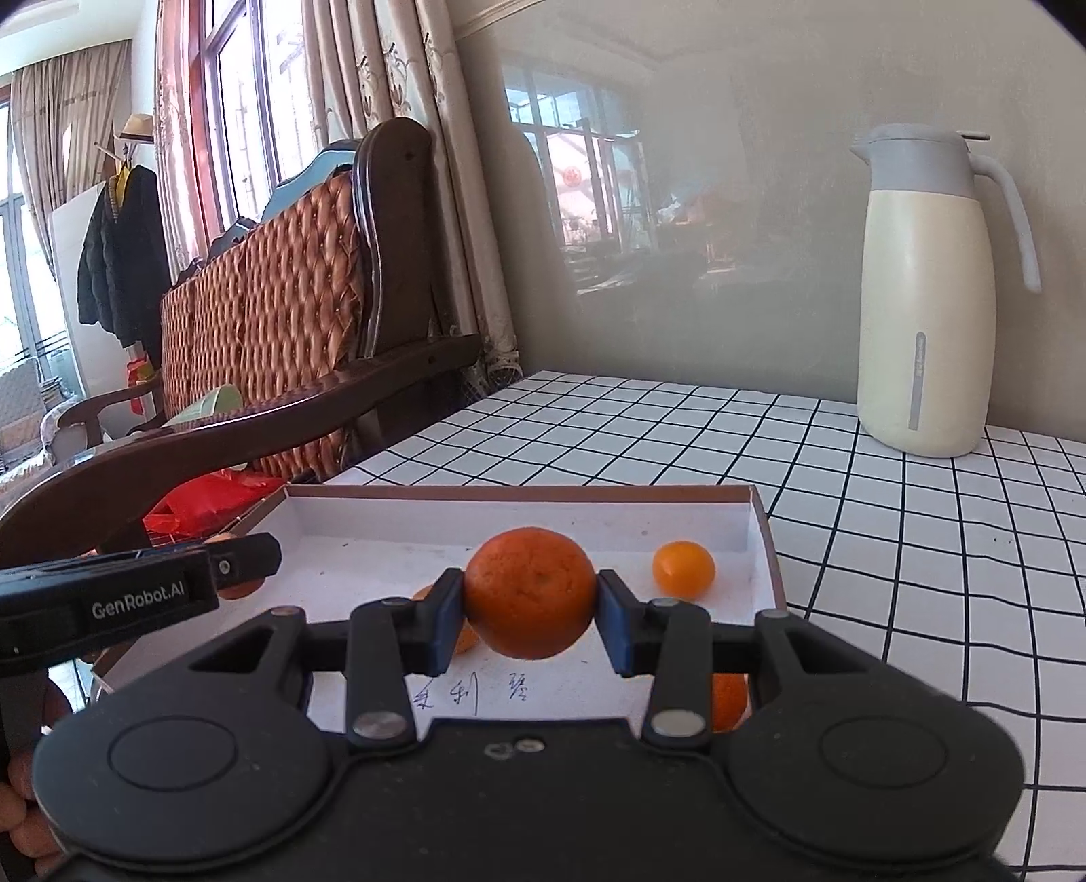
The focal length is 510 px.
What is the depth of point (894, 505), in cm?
28.8
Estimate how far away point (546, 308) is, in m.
0.695
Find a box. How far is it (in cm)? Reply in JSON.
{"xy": [356, 546], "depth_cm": 34.8}
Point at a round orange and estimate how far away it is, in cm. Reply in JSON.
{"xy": [529, 580], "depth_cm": 12.2}
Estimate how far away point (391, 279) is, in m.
0.625
